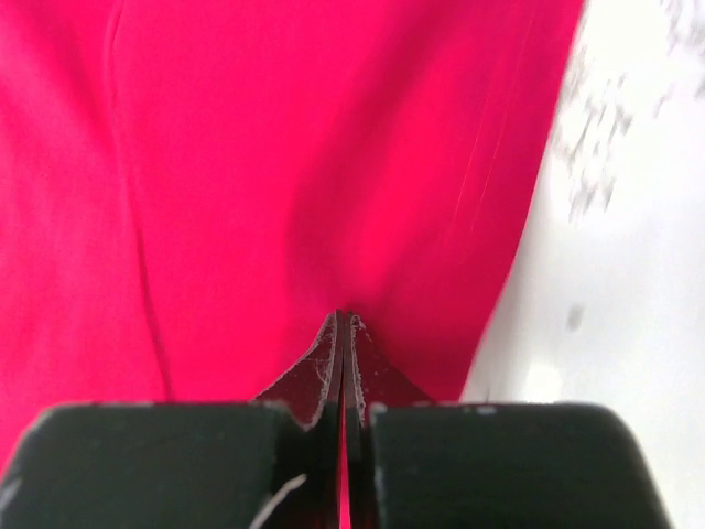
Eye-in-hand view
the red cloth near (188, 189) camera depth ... 5.9 inches
